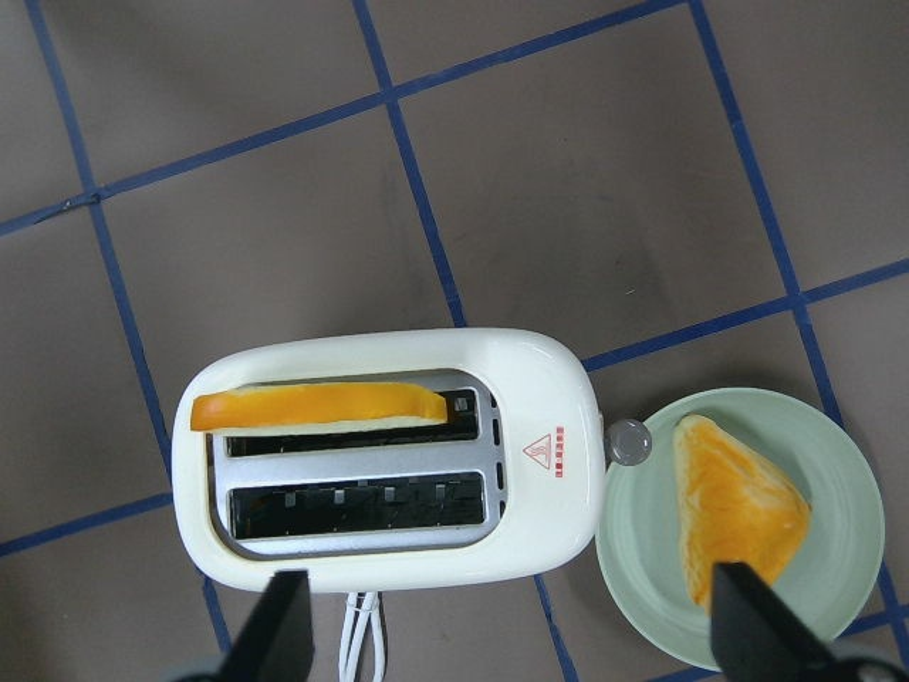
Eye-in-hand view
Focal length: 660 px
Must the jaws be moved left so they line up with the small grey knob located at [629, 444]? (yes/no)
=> No.
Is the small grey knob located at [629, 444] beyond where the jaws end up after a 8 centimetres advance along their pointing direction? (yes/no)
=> Yes.
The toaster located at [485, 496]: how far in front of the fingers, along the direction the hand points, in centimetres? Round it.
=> 17
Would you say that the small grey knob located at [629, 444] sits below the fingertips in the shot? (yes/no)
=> No.
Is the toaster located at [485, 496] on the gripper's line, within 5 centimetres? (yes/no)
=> Yes.
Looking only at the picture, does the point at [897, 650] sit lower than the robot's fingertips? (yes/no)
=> Yes.
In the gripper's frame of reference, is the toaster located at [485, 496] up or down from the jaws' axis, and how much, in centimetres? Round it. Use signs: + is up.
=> -4
